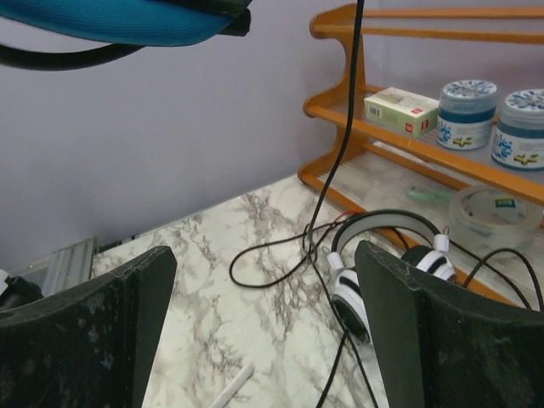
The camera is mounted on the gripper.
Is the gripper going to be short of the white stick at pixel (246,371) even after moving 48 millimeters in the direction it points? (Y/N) N
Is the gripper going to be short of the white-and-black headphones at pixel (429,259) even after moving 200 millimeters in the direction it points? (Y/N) N
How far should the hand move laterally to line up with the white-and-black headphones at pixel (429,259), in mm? My estimate is 180 millimeters to the right.
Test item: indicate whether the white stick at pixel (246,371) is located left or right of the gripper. That's left.
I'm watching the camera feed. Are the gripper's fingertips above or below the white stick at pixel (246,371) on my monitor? In the picture, the gripper's fingertips are above the white stick at pixel (246,371).
